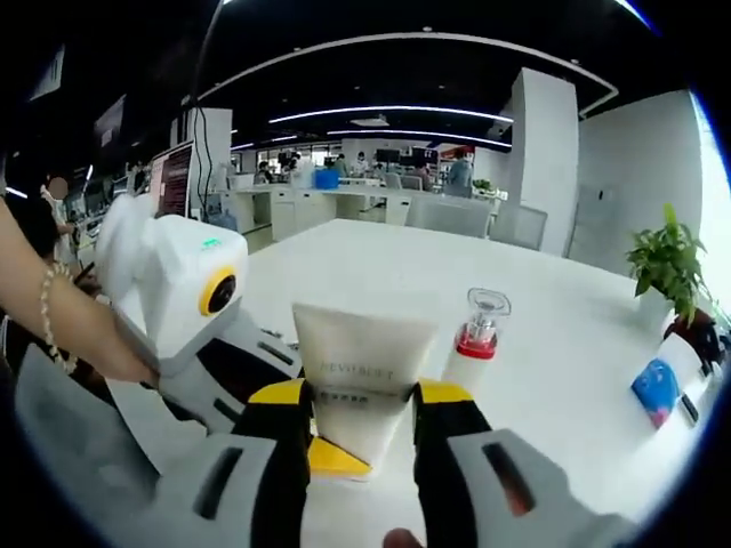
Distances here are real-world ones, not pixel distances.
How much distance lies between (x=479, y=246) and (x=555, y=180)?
198.6 centimetres

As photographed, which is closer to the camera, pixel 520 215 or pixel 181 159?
pixel 181 159

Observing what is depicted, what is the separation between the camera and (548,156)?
1711 mm

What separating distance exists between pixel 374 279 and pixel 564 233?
105.16 inches

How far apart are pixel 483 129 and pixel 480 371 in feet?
20.327

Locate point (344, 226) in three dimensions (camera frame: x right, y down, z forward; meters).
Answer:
(-0.086, -0.212, 1.077)

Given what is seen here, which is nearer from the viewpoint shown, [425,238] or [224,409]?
[224,409]

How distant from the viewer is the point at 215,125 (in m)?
3.333

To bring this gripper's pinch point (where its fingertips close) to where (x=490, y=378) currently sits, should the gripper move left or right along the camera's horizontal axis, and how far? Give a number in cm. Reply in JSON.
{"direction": "right", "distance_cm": 17.4}

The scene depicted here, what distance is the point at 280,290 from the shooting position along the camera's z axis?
518 mm

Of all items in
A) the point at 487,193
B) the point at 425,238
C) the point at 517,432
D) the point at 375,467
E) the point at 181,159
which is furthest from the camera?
the point at 487,193

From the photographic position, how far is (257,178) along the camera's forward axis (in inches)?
144.38

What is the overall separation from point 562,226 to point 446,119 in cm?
394.9

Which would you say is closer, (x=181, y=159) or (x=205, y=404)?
(x=205, y=404)

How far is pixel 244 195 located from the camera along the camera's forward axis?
10.769ft

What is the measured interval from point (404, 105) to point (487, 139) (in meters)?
2.264

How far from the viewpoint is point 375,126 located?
5145 millimetres

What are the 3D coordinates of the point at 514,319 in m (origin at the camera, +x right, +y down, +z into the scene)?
(0.317, 0.096, 0.425)

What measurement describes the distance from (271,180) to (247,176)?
2.572 feet

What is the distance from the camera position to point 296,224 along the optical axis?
112.46 inches

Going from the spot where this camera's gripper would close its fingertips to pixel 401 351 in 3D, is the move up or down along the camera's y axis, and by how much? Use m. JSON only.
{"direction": "up", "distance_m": 0.025}

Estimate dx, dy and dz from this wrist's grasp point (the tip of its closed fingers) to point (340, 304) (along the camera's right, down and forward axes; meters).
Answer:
(-0.056, 0.006, 0.348)

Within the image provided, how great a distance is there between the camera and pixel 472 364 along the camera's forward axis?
0.182 m

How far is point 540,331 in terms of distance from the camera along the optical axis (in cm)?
38.0

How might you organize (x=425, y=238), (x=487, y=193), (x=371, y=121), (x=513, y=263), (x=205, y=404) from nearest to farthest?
(x=205, y=404) < (x=513, y=263) < (x=425, y=238) < (x=487, y=193) < (x=371, y=121)

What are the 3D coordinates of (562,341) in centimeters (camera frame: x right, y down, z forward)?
(39.7, 13.7, 34.1)

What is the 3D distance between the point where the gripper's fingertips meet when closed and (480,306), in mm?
100
